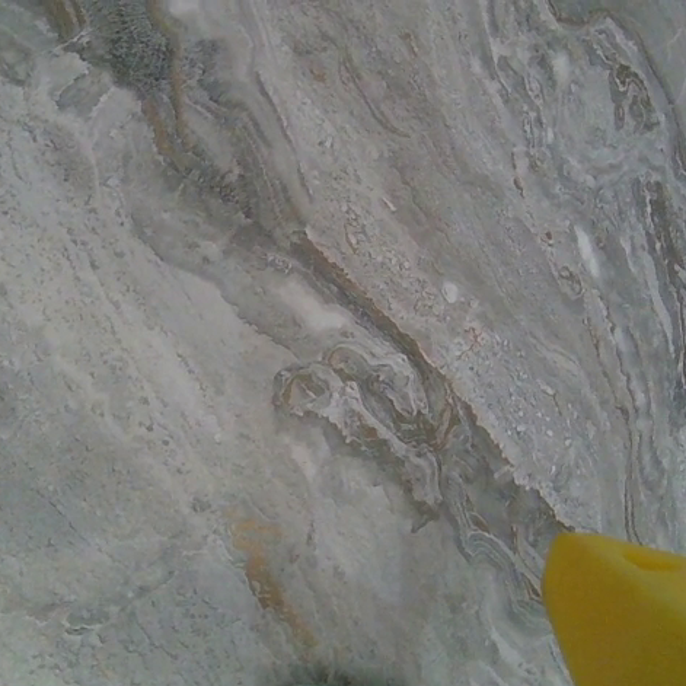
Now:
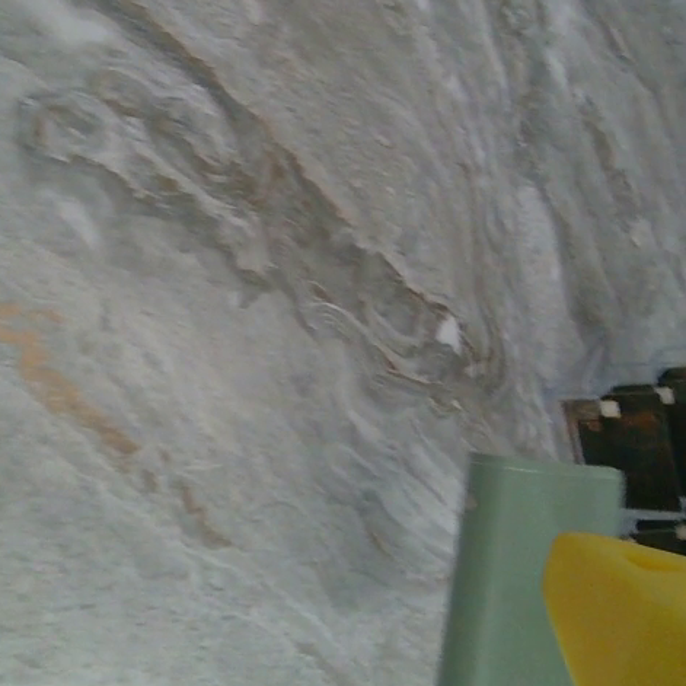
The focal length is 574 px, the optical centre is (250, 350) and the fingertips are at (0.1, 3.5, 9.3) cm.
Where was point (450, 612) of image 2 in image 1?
out of view
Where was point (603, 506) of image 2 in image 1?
out of view
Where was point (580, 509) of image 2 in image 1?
out of view
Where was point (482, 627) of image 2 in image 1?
out of view
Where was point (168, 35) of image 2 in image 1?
[385, 318]
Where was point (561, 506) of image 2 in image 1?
out of view
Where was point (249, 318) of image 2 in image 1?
[417, 541]
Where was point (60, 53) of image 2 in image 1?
[309, 337]
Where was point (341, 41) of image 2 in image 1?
[520, 309]
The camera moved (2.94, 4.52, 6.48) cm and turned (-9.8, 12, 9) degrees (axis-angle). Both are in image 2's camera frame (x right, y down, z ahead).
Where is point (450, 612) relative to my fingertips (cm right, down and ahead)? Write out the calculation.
In image 1: out of view, so can't triangulate
Depth by eye ≈ 18.2 cm
Right of the camera = (x - centre x) · depth / focal length = (450 - 250) · 18.2 / 574 = 6.3 cm
Down from the camera = (y - centre y) · depth / focal length = (612 - 350) · 18.2 / 574 = 8.3 cm
Offset = (right, down, depth) - fingertips = (6.3, 8.3, 18.2) - (0.1, 3.5, 9.3) = (6.2, 4.8, 8.9) cm
Between the fingers? no
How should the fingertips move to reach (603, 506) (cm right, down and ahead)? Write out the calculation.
In image 1: out of view, so can't triangulate
Depth by eye ≈ 19.7 cm
Right of the camera ≈ 12.3 cm
Down from the camera ≈ 5.4 cm
Offset = (right, down, depth) - fingertips = (12.3, 5.4, 19.7) - (0.1, 3.5, 9.3) = (12.2, 1.9, 10.4) cm
Between the fingers? no
